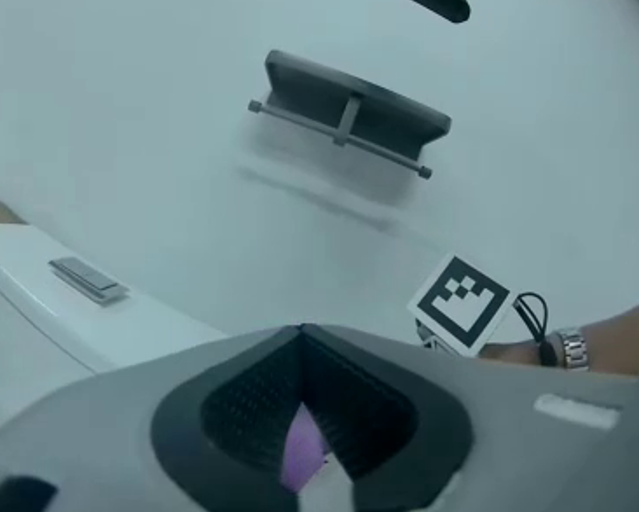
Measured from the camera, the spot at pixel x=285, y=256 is 43.3 centimeters away.
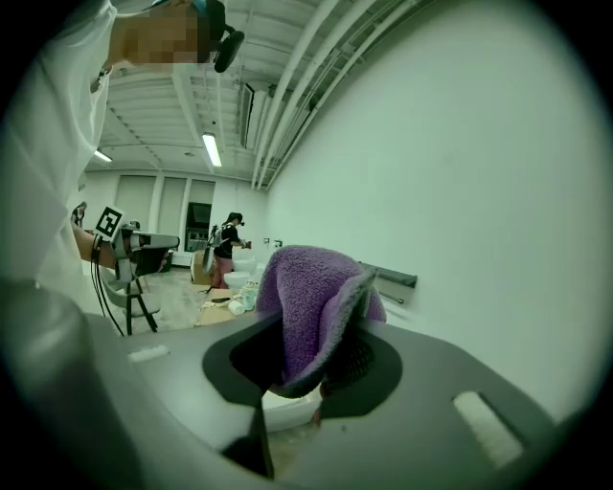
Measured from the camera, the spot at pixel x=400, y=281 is 44.2 centimeters away.
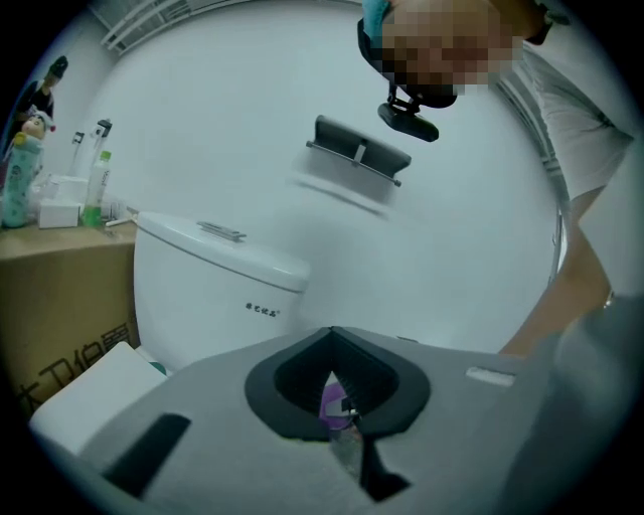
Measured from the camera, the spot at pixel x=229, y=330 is 20.0 centimeters away.
